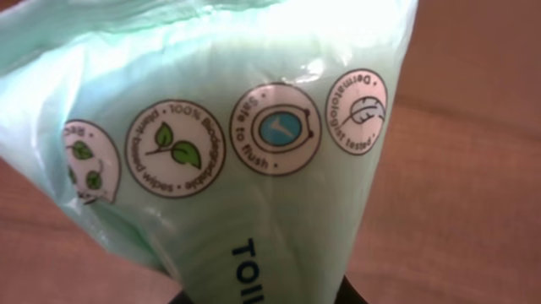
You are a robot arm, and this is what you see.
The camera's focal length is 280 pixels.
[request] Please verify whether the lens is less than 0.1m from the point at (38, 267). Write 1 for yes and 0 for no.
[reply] 0
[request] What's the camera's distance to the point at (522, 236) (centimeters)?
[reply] 24.2cm
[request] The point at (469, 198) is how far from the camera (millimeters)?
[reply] 245mm
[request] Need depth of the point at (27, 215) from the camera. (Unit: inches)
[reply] 7.3in
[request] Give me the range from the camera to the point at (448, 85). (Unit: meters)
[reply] 0.252m
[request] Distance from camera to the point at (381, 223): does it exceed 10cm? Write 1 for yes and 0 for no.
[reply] 1
